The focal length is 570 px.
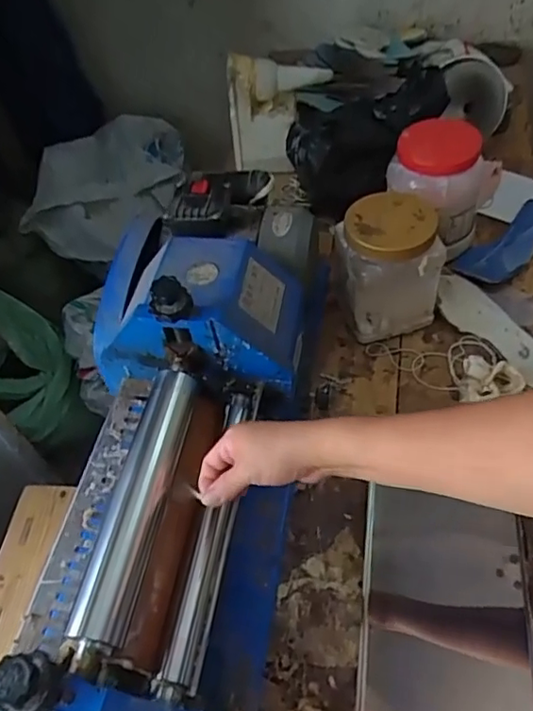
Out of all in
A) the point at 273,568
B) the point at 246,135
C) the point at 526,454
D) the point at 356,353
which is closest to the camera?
the point at 526,454

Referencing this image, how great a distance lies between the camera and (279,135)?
3.395 feet

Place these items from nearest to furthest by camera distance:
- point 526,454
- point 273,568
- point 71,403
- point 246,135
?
point 526,454 < point 273,568 < point 246,135 < point 71,403

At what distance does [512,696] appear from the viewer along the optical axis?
0.890 m

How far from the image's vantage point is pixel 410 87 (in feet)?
3.256

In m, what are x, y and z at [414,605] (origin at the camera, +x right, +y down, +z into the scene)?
(0.212, 0.357, 0.810)

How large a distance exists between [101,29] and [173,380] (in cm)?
133.7

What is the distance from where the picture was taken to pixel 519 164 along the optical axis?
110.5 cm

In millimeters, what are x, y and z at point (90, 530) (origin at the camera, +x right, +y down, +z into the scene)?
(-177, 175, 570)

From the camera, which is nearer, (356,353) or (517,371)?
(517,371)

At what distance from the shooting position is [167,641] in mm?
494

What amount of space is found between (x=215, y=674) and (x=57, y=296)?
1.304 m

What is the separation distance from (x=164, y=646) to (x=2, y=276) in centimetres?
131.0

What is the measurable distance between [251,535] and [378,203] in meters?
0.456

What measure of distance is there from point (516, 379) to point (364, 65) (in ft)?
2.460

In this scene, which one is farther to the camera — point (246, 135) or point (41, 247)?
point (41, 247)

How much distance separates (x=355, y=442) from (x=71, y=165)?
1310 millimetres

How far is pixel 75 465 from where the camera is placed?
146.3 cm

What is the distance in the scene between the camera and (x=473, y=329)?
823 mm

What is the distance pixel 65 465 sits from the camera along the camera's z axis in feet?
4.733

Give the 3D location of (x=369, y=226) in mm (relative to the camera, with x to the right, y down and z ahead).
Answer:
(133, -167, 735)

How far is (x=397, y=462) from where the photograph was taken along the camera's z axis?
1.437 feet
